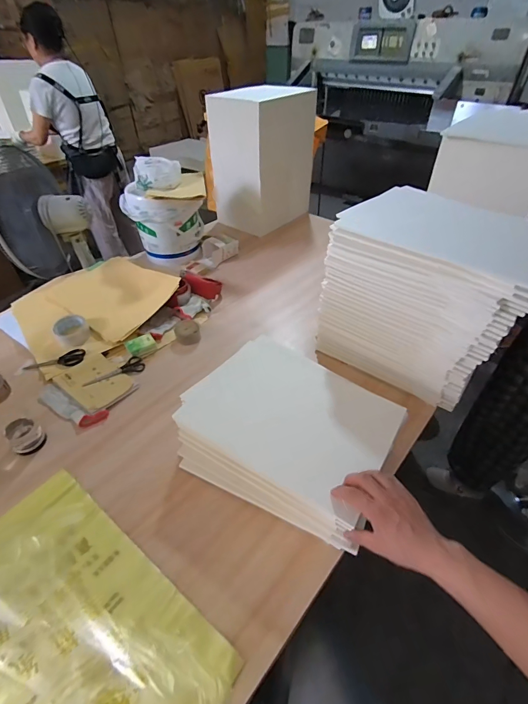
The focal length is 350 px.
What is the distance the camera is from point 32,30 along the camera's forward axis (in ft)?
5.12

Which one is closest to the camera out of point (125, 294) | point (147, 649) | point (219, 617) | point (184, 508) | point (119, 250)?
point (147, 649)

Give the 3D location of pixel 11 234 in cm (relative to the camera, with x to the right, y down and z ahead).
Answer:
(-81.5, -37.9, 112.0)

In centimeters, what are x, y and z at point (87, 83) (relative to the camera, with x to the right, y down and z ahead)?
(-88.6, -134.9, 174.0)

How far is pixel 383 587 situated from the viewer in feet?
4.06

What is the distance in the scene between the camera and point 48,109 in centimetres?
170.7

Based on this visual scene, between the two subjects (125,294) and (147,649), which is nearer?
(147,649)

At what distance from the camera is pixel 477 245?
31.26 inches

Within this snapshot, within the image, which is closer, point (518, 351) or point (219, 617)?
point (219, 617)

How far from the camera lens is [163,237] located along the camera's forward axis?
3.951ft

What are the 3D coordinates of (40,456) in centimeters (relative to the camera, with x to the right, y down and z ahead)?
(-48.6, 22.8, 75.4)

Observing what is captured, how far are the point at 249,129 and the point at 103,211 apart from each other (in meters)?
1.28

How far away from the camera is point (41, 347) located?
96.3 centimetres

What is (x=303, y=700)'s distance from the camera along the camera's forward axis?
0.52 meters

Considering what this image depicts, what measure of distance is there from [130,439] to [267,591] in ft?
1.40

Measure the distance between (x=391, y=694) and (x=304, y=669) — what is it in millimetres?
825

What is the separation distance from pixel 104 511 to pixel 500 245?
0.99m

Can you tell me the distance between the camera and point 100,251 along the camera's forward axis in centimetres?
229.1

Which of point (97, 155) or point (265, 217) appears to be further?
point (97, 155)

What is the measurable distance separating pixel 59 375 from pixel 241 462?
0.55 meters

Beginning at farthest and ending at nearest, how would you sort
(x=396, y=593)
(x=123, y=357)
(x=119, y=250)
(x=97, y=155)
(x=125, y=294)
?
(x=119, y=250) > (x=97, y=155) > (x=396, y=593) > (x=125, y=294) > (x=123, y=357)

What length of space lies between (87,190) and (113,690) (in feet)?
7.36

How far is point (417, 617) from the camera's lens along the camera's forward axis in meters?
1.19
